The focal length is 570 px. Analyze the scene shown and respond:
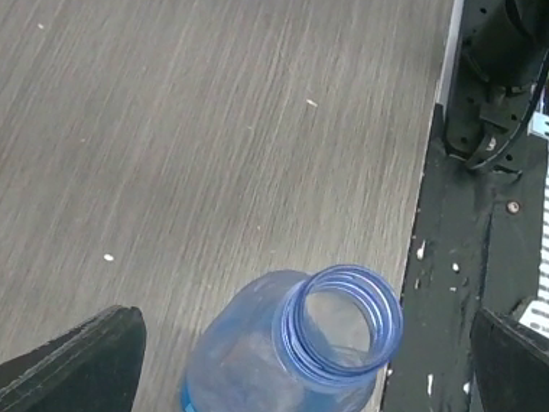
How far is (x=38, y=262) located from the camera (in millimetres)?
346

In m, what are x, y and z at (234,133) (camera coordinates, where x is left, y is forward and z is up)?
(0.027, 0.409, 0.050)

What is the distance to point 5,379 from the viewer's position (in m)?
0.099

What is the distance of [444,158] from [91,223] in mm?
263

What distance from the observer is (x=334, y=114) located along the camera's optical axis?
43.4 centimetres

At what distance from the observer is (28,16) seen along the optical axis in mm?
411

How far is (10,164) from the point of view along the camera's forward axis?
366 mm

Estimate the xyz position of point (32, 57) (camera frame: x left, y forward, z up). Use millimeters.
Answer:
(161, 399, 99)

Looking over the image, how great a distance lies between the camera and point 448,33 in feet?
1.624

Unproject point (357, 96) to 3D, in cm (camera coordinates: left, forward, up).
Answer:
(-6.5, 44.6, 8.5)

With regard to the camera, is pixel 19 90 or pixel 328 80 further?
pixel 328 80

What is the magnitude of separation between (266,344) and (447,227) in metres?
0.290

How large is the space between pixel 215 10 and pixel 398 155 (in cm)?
17.7

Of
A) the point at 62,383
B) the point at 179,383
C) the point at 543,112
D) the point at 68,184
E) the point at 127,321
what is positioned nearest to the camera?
the point at 62,383

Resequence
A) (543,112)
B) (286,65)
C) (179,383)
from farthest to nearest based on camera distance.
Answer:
1. (543,112)
2. (286,65)
3. (179,383)

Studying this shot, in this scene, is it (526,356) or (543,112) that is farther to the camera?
(543,112)

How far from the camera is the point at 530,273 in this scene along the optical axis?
412mm

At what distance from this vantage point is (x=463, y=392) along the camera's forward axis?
366 mm

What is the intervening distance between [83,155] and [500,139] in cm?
31.2

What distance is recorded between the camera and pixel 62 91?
1.292ft

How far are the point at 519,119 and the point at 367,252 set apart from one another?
0.598ft

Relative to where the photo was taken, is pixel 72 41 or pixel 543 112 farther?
pixel 543 112

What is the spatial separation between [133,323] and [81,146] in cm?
26.6
